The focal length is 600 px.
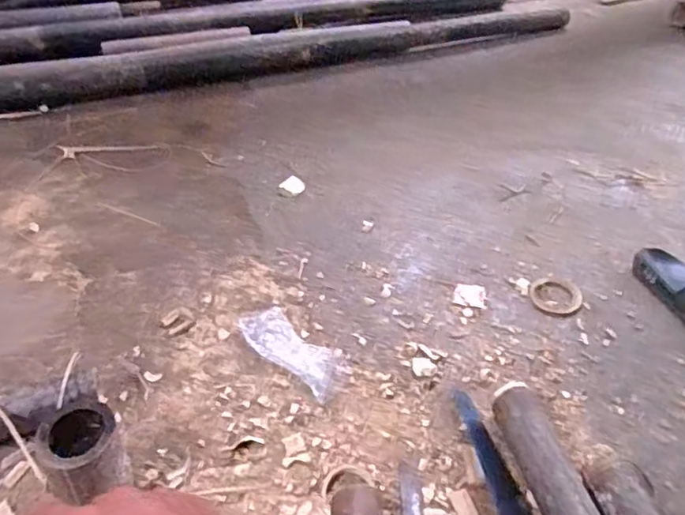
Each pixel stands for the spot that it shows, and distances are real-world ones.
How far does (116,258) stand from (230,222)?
0.733ft

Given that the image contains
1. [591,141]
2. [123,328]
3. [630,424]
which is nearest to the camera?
[630,424]

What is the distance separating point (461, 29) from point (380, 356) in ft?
3.875

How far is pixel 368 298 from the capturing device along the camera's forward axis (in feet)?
3.633

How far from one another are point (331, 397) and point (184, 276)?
0.366 m

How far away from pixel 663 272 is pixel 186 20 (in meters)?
1.543

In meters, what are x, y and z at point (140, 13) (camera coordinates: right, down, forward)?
(-0.618, -0.746, 1.842)

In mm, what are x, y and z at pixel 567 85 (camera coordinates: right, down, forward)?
(609, -465, 1635)

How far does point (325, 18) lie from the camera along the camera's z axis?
2077mm

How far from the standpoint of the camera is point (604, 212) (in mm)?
1287

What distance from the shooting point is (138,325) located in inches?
40.60

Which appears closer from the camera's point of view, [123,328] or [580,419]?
[580,419]

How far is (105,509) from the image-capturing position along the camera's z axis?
12.51 inches

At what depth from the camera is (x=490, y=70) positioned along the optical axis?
1683 mm

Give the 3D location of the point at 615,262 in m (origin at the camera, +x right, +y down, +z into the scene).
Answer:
(0.544, 0.010, 1.204)

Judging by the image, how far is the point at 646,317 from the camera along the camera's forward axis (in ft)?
3.526

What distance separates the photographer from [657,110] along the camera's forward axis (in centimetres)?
153.4

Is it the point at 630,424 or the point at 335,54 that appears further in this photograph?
the point at 335,54

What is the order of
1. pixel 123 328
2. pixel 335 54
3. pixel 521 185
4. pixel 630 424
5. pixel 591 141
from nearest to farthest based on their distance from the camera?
pixel 630 424 < pixel 123 328 < pixel 521 185 < pixel 591 141 < pixel 335 54

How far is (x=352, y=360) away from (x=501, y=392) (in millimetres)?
246

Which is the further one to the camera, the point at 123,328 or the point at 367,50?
the point at 367,50

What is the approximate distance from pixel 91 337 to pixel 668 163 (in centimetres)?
124.2

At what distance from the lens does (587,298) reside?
111.7 centimetres
